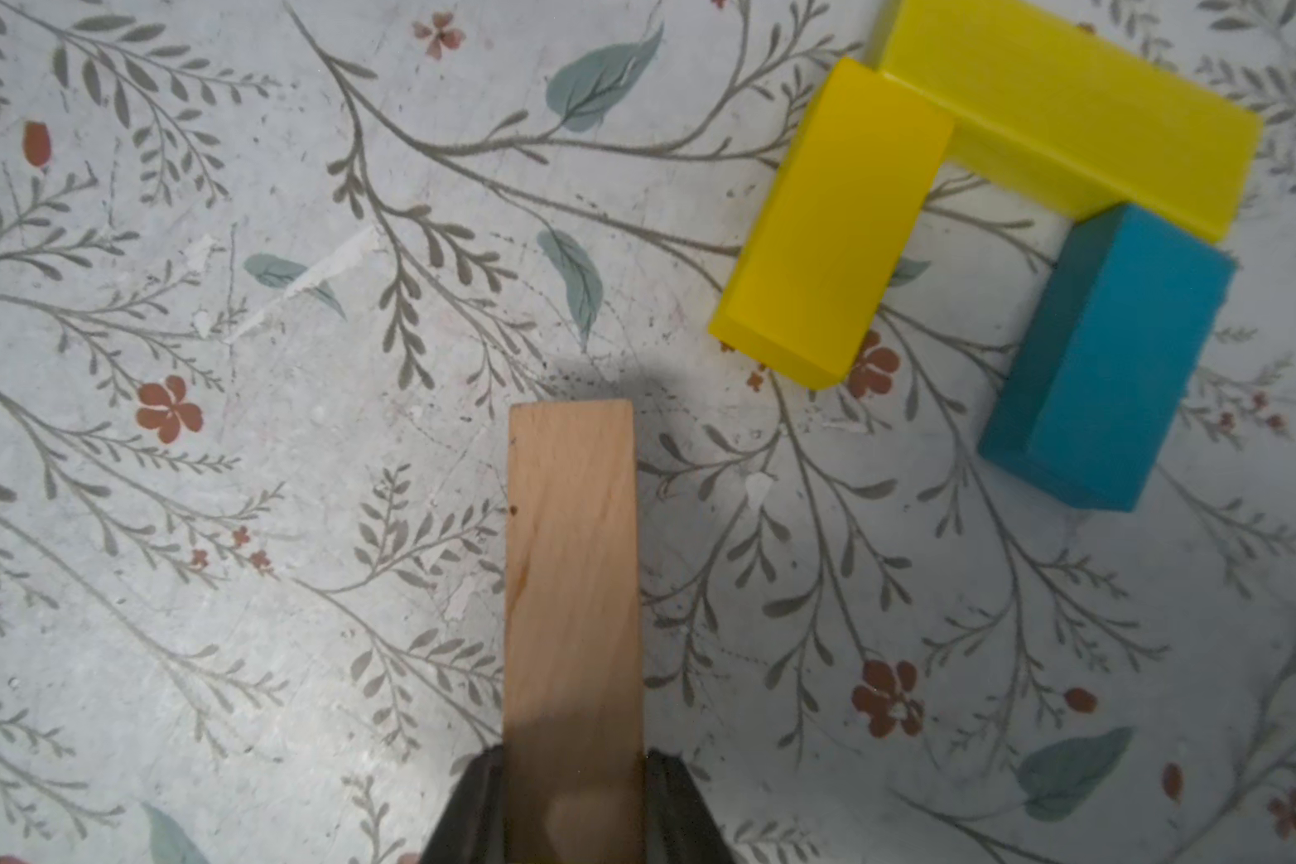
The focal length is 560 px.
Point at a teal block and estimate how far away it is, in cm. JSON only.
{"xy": [1134, 295], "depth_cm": 12.5}
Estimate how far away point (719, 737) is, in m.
0.132
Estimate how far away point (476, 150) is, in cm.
13.1
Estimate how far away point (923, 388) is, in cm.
13.6
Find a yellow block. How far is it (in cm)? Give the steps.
Pixel: (858, 171)
Edges: (769, 196), (900, 255)
Span in pixels = √((900 - 769)² + (255 - 196)²) = 144 px
Physical span ≈ 3.1 cm
Distance = focal length · physical span / span in pixels = 560 · 3.1 / 144 = 12.1 cm
